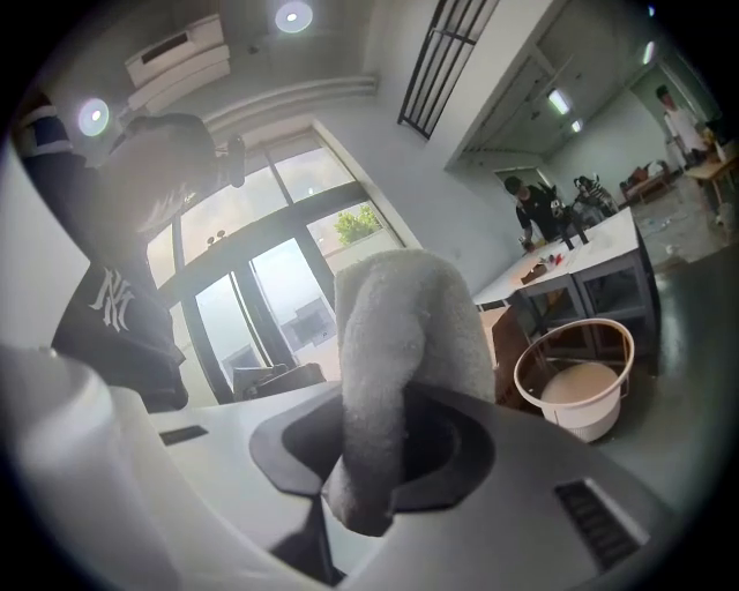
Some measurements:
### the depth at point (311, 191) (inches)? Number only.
84.2

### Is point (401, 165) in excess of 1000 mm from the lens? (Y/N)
Y.

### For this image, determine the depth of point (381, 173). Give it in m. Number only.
1.980

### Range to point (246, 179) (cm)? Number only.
205.6

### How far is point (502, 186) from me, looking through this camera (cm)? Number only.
242.6

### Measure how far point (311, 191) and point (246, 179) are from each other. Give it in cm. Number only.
113.8

